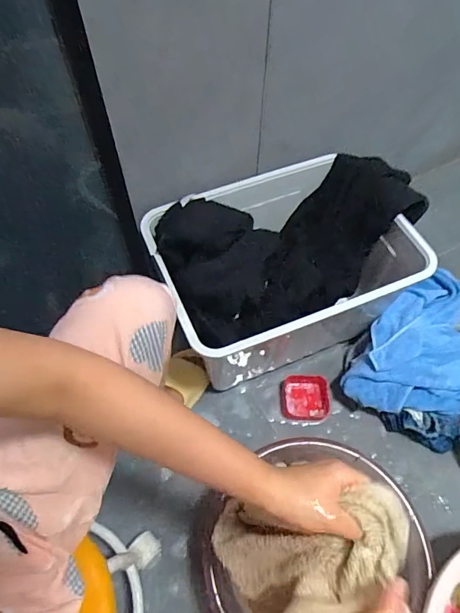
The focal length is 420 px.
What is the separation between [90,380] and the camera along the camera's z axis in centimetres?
36.5

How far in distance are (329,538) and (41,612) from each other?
29.4cm

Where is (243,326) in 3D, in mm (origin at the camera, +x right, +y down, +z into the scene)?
(23, 36, 757)

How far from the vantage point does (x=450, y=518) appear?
2.550ft

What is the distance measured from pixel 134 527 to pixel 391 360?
0.552 meters

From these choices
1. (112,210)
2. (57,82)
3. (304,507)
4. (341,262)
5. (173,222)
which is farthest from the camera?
(341,262)

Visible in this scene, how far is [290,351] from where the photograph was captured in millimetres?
897

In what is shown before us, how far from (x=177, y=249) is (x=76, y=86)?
294mm

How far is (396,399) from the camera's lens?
0.813 m

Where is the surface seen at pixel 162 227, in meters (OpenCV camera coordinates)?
(-0.116, -0.135, 0.723)

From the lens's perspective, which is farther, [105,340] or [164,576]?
[164,576]

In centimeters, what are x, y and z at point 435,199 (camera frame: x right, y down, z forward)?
(54.4, -28.6, 114.3)

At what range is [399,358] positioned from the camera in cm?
80.2

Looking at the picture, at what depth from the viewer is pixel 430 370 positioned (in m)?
0.808

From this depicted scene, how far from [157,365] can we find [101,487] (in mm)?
172

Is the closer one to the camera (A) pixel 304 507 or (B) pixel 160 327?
(A) pixel 304 507

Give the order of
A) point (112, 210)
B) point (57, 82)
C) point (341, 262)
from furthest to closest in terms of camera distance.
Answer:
point (341, 262) → point (112, 210) → point (57, 82)

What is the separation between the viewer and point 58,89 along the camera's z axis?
49.8 centimetres

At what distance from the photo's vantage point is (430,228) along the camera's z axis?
1100 mm

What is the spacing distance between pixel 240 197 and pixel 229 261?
170 millimetres

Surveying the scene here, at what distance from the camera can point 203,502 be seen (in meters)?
0.775

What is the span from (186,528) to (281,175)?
26.68 inches

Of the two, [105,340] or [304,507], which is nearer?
[304,507]
